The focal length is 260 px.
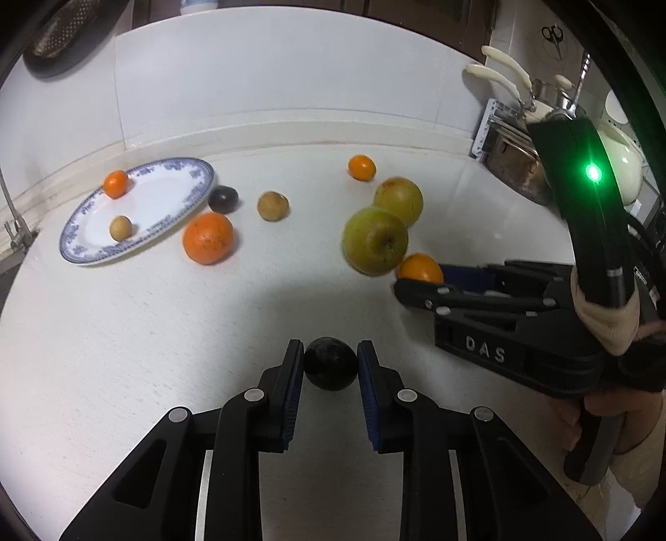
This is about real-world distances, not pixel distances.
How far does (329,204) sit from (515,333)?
22.2 centimetres

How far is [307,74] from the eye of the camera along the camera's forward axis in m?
0.304

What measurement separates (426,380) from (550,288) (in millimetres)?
98

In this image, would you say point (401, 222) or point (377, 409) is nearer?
point (377, 409)

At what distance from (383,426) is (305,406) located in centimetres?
7.3

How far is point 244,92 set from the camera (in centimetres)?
29.4

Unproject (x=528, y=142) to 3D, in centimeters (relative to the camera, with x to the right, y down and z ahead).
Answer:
(39.9, -28.1, 33.7)

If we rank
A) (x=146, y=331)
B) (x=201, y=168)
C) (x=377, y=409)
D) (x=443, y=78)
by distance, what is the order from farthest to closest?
(x=443, y=78) > (x=201, y=168) > (x=146, y=331) > (x=377, y=409)

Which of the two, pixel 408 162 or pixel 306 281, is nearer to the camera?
pixel 306 281

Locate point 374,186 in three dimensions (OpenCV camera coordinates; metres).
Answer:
(0.056, -0.121, 0.306)

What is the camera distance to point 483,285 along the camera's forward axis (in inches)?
6.22

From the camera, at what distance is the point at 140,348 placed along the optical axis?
13.2 cm

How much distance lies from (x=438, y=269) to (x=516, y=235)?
223 mm

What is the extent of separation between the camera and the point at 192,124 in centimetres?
29.8

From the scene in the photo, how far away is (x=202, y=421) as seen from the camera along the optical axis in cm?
6.6

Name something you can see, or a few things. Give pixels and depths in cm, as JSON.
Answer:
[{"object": "small dark plum", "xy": [331, 368], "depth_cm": 11.4}, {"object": "small brown fruit", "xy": [121, 228], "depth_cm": 18.0}, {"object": "small orange", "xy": [362, 167], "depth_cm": 29.4}, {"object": "dish rack", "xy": [508, 142], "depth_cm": 37.2}, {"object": "blue-rimmed plate", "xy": [167, 196], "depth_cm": 24.7}]

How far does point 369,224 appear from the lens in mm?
170

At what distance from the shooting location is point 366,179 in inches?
11.97
